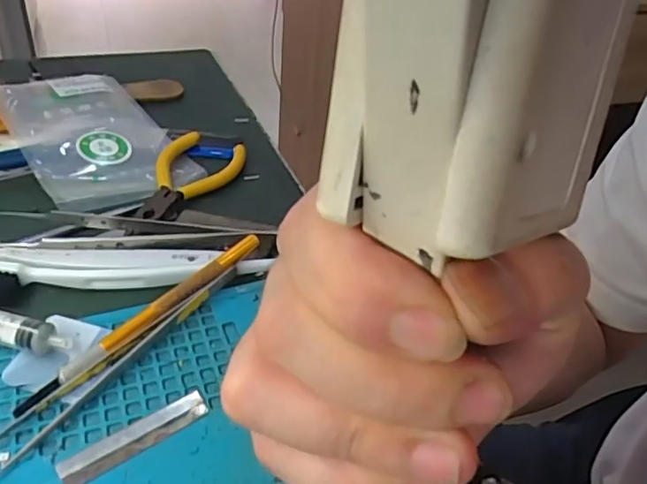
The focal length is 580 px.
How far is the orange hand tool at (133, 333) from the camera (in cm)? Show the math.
Edges: (14, 417), (258, 237)
Actual span parallel to the image plane ≈ 13.9 cm
Apparent span = √((258 - 14)² + (417 - 237)²) = 303 px
Depth = focal length × actual span / apparent span = 580 × 13.9 / 303 = 26.6 cm
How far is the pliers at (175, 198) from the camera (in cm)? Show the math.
Edges: (135, 215), (243, 143)
Actual span parallel to the image plane ≈ 8.3 cm
Apparent span = √((243 - 135)² + (215 - 143)²) = 130 px
Depth = focal length × actual span / apparent span = 580 × 8.3 / 130 = 37.0 cm
